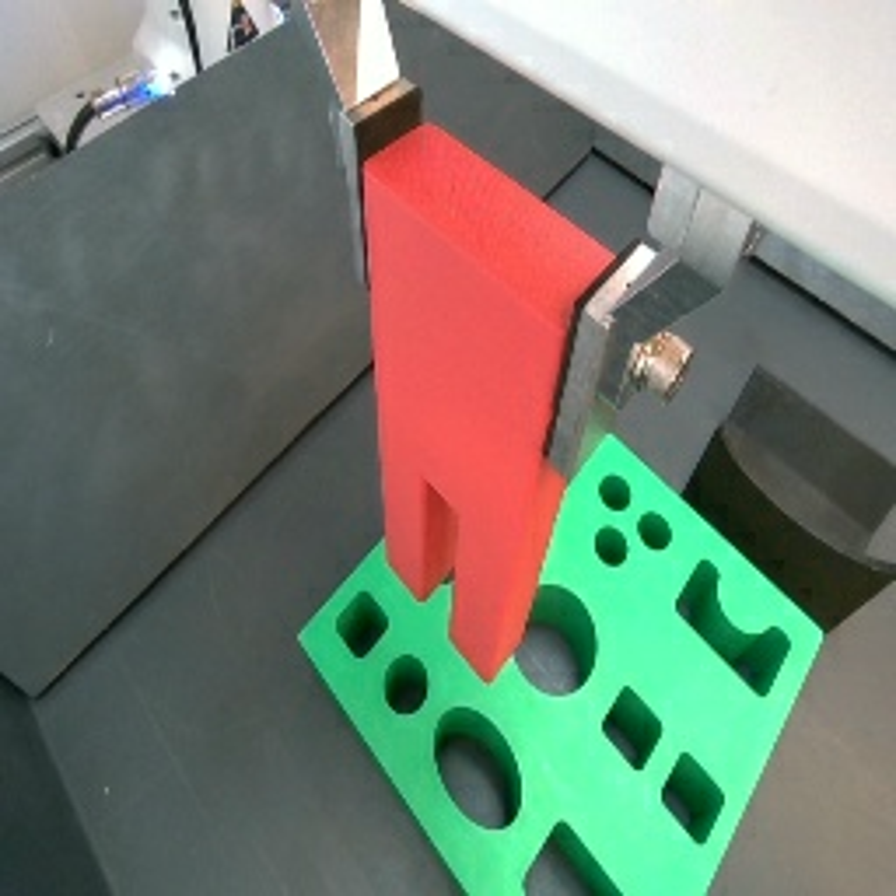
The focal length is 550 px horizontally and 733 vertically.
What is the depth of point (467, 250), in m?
0.121
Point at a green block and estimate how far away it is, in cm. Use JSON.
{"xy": [691, 666], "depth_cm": 32.1}
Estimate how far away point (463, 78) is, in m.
0.494
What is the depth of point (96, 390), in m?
0.365
